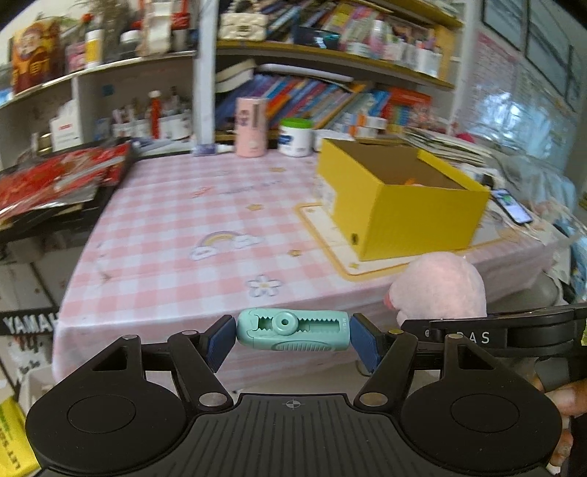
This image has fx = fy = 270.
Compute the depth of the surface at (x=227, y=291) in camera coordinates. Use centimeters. 31.3
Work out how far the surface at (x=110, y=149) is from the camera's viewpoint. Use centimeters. 53.0
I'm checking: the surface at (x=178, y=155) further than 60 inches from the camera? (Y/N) N
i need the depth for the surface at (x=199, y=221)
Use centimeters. 42.8
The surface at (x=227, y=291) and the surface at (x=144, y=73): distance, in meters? 0.947
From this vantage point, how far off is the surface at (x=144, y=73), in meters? 0.733
